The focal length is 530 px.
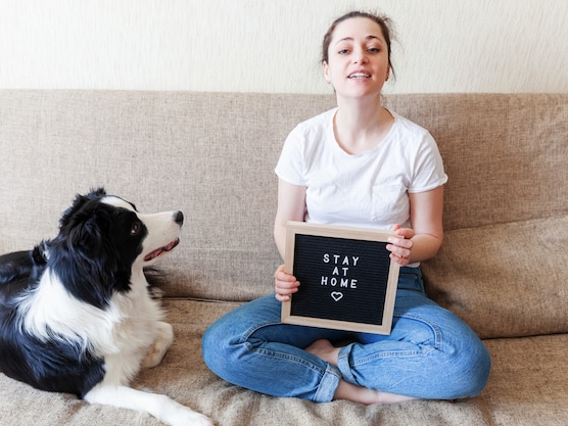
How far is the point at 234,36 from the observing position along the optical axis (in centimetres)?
196

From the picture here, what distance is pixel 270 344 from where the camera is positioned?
1.48 metres

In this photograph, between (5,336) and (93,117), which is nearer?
(5,336)

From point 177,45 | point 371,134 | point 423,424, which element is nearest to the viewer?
point 423,424

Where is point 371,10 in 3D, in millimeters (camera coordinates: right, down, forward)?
(313, -725, 1925)

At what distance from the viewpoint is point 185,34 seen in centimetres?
196

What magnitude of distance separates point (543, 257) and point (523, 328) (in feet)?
0.77

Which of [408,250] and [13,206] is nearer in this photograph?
[408,250]

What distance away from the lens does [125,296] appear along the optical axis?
57.9 inches

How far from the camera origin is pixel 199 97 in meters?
1.84

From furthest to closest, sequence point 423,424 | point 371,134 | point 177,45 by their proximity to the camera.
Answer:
point 177,45
point 371,134
point 423,424

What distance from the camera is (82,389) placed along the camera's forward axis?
144cm

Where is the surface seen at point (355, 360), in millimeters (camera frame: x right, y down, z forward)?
(196, 406, 1481)

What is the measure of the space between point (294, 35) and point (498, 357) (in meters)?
1.28

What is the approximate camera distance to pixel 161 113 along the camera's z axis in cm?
182

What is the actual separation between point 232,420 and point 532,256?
1079 millimetres

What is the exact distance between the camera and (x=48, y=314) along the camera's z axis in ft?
4.63

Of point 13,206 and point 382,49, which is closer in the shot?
point 382,49

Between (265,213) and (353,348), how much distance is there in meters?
0.56

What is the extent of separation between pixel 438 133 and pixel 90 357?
4.21 feet

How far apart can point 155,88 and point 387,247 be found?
1141 mm

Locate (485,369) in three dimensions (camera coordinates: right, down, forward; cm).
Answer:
(52, 40, 139)

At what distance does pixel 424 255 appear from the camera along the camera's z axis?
159 centimetres
